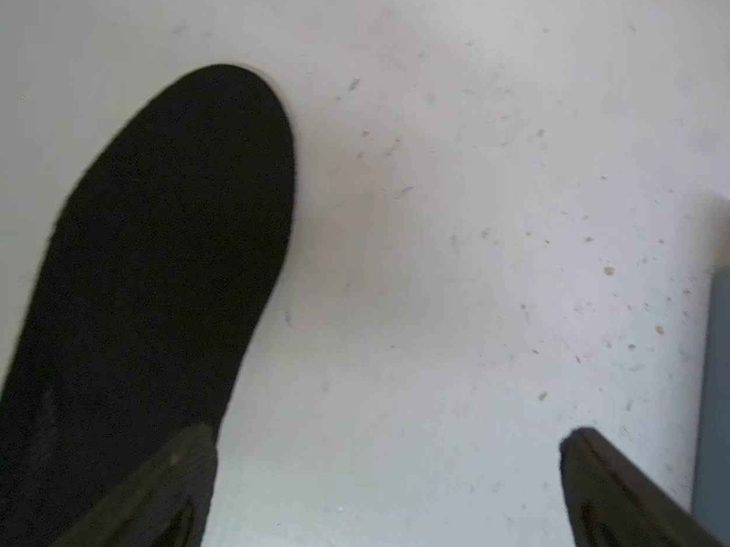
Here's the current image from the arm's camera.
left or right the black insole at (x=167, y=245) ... left
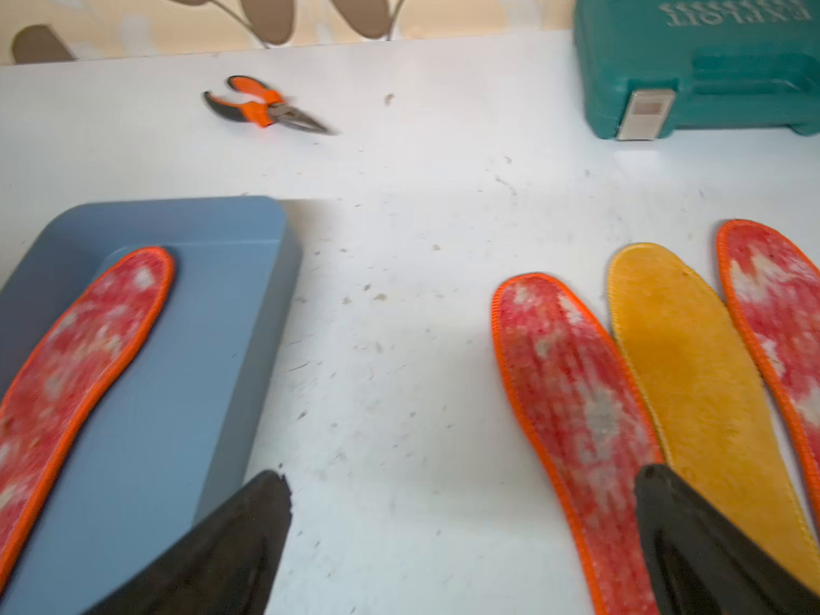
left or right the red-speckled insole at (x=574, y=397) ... right
